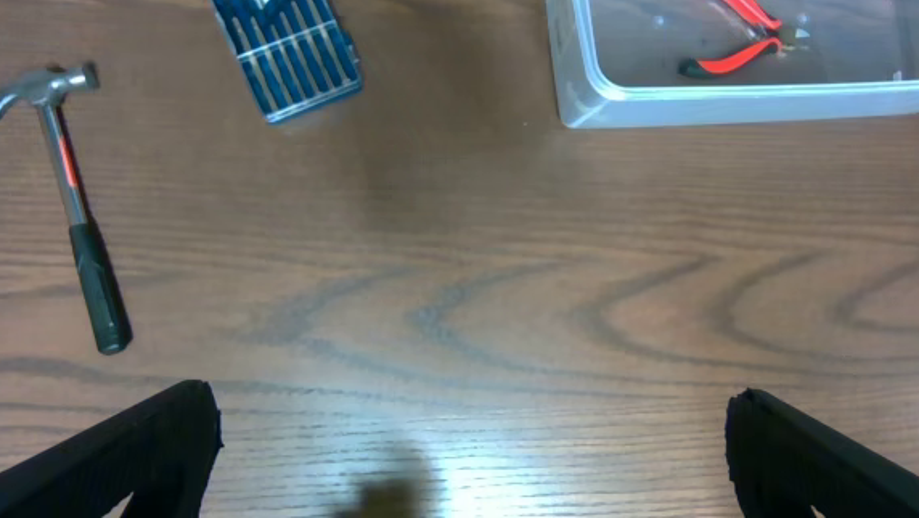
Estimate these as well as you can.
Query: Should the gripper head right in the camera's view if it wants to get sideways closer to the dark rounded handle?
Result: no
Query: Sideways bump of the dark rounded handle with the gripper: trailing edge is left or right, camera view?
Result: right
